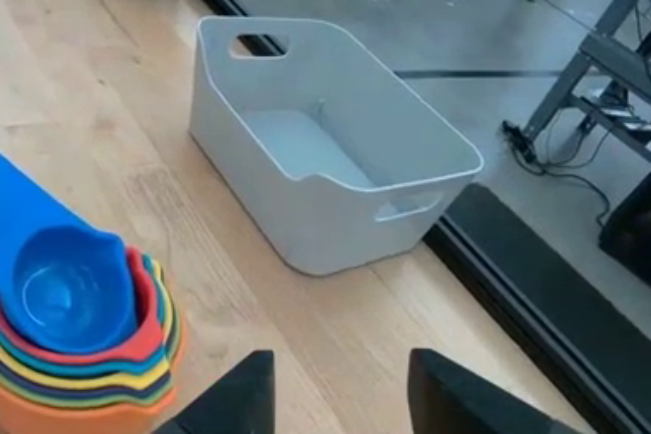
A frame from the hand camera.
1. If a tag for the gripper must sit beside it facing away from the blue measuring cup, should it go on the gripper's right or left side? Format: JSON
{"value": "right"}
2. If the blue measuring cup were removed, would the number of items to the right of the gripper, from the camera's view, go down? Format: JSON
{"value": "no"}
